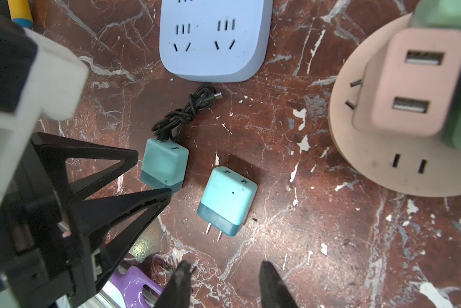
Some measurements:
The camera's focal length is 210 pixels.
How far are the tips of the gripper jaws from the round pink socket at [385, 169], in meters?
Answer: Approx. 0.115 meters
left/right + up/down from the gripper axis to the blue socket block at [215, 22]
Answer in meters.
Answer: Left 0.003 meters, up 0.097 meters
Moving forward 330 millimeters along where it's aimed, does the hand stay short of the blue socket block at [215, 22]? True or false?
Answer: False
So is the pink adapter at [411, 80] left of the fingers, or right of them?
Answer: Right
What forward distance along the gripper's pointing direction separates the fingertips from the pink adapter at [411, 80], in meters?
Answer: Approx. 0.028 meters
